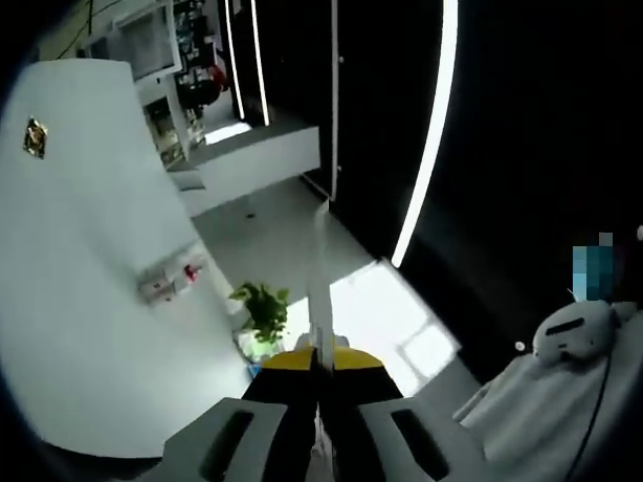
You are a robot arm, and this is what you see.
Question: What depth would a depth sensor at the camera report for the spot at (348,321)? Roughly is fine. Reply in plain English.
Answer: Seen from the camera, the spot at (348,321) lies at a depth of 2.6m.

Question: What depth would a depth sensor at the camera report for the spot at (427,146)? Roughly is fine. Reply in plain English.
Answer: Seen from the camera, the spot at (427,146) lies at a depth of 1.5m.

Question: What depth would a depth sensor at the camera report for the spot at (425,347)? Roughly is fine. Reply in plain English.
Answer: Seen from the camera, the spot at (425,347) lies at a depth of 2.3m.

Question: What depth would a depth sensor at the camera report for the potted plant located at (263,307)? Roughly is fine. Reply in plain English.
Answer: Seen from the camera, the potted plant located at (263,307) lies at a depth of 1.2m.

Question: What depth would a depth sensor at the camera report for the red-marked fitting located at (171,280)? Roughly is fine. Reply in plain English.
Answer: Seen from the camera, the red-marked fitting located at (171,280) lies at a depth of 0.4m.

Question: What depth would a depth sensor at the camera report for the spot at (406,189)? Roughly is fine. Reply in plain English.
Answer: Seen from the camera, the spot at (406,189) lies at a depth of 2.6m.

